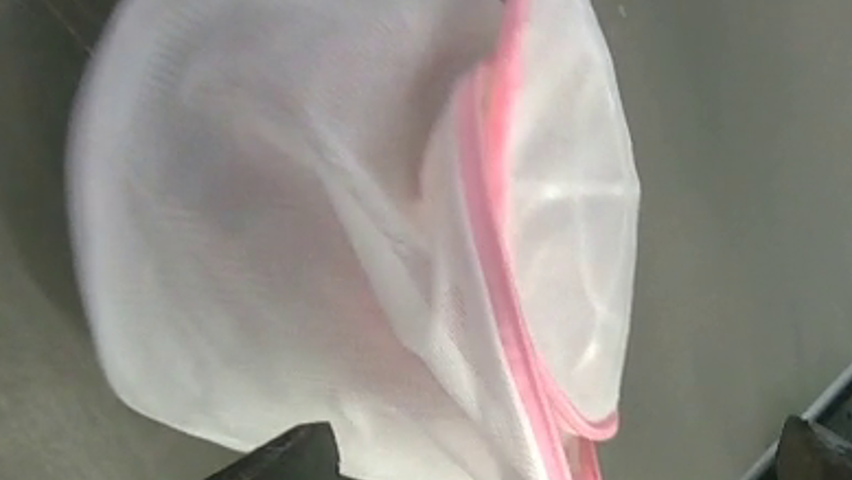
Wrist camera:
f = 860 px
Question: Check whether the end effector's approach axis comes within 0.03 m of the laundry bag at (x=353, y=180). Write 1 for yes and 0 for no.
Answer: 0

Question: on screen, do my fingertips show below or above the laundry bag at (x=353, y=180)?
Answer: below

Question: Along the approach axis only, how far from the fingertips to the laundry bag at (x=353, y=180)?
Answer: 7.7 cm

